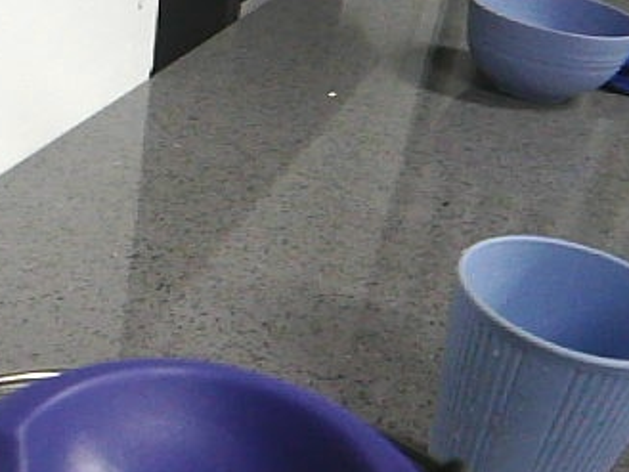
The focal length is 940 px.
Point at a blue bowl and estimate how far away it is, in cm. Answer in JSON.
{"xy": [549, 44], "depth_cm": 74.7}
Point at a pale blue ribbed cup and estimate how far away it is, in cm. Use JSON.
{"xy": [549, 381], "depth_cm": 31.6}
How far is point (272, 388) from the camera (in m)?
0.113
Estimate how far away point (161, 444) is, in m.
0.110
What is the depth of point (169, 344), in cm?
45.7
